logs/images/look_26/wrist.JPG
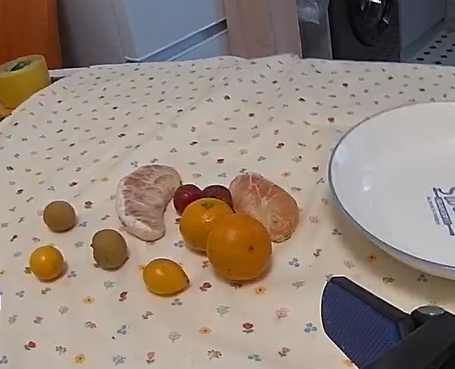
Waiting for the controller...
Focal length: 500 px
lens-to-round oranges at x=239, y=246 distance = 0.31 metres
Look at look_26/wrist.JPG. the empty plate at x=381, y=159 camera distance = 0.39 metres
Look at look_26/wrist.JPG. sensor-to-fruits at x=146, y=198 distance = 0.40 metres
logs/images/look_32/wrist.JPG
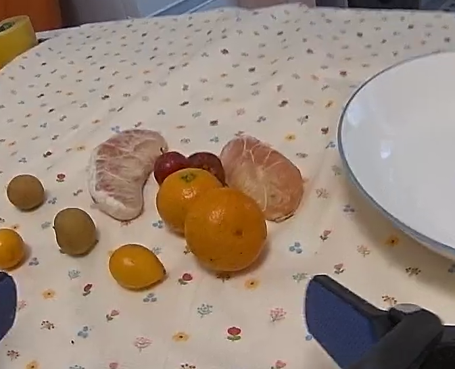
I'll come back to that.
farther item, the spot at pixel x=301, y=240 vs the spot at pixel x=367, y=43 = the spot at pixel x=367, y=43
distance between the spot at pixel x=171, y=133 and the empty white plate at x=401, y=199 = 0.19 metres
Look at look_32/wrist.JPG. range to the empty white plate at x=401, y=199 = 0.27 metres
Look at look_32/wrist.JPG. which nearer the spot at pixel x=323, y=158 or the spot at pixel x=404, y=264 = the spot at pixel x=404, y=264
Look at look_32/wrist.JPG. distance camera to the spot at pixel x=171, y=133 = 0.38 metres
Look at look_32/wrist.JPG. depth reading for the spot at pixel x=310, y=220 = 0.29 metres
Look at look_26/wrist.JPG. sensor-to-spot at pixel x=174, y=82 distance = 0.62 metres
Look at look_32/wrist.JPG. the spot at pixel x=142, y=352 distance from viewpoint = 0.23 metres
